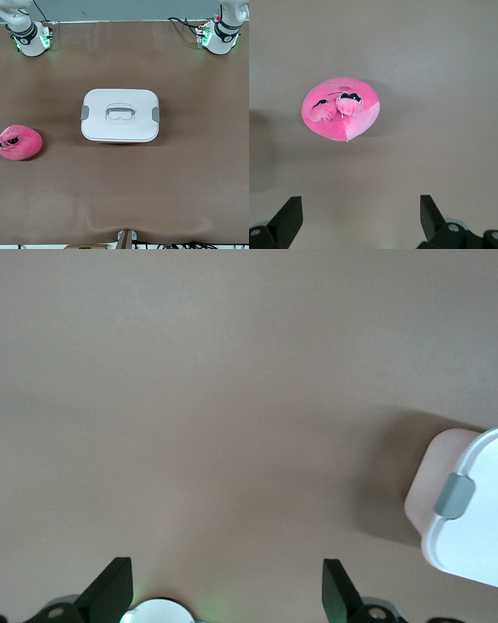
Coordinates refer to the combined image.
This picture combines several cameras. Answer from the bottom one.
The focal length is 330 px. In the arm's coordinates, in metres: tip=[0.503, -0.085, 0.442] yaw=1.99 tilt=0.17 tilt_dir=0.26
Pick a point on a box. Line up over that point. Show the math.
Box: at (470, 508)
Going straight down, the gripper lands at: (248, 425)
Gap right in the picture ≈ 0.323 m
Gap up in the picture ≈ -0.099 m
Picture right, in the arm's axes = (cos(yaw), sin(yaw)) = (cos(1.99), sin(1.99)) = (-0.407, 0.913)
Picture up, in the arm's axes = (-sin(yaw), cos(yaw)) = (-0.913, -0.407)
Move = gap right * picture right + gap up * picture up = 0.323 * (-0.407, 0.913) + (-0.099) * (-0.913, -0.407) = (-0.041, 0.335) m
New position = tip + move = (0.503, -0.085) + (-0.041, 0.335) = (0.462, 0.250) m
Distance to move = sqrt((-0.041)^2 + 0.335^2) = 0.337 m
Lined up already (within 0.02 m)? 0.337 >= 0.02, so no
